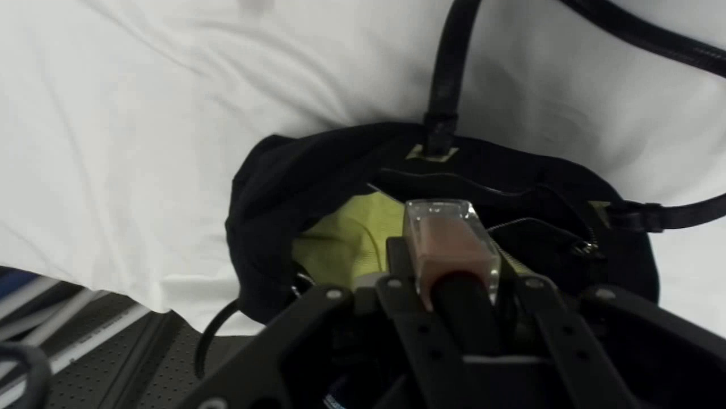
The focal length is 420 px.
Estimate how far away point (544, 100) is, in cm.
30.7
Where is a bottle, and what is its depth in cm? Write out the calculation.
Location: (449, 241)
Opposite edges: (410, 256), (495, 245)
Size in the image = sqrt((495 - 410)**2 + (256 - 245)**2) = 86 px
Real size ~ 2.9 cm
Depth = focal length * real size / size in the image = 420 * 2.9 / 86 = 14.2 cm
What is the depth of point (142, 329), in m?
0.969
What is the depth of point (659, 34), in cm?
27.3
